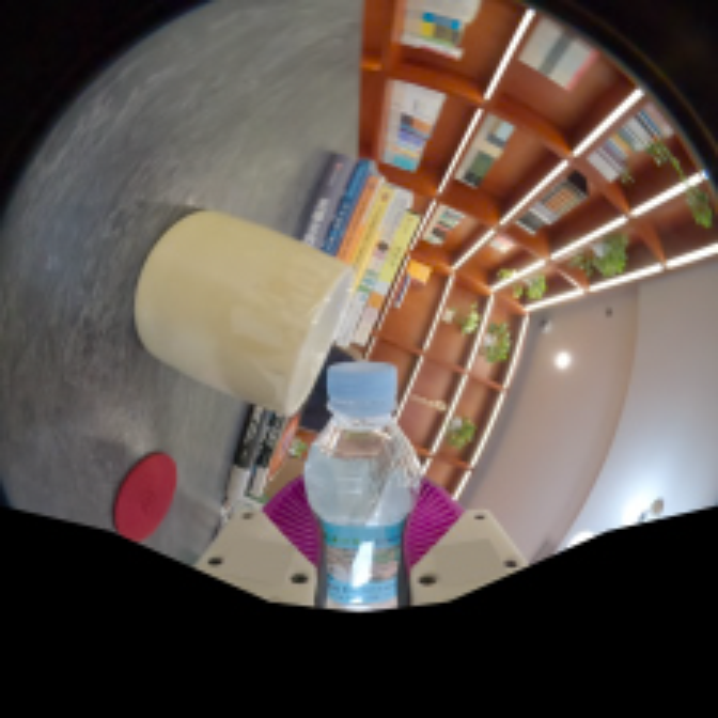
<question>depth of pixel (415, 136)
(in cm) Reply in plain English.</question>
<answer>In this image, the depth of pixel (415, 136) is roughly 107.6 cm.</answer>
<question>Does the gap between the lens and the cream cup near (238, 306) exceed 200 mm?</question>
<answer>No.</answer>
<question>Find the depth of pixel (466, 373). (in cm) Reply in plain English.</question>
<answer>From the viewpoint of this photo, pixel (466, 373) is 227.8 cm away.</answer>
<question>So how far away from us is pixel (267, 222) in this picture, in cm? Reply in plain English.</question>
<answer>Pixel (267, 222) sits 18.8 cm from the camera.</answer>
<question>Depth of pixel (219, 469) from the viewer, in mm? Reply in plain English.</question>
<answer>The range from the camera to pixel (219, 469) is 300 mm.</answer>
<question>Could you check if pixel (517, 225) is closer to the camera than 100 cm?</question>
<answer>No.</answer>
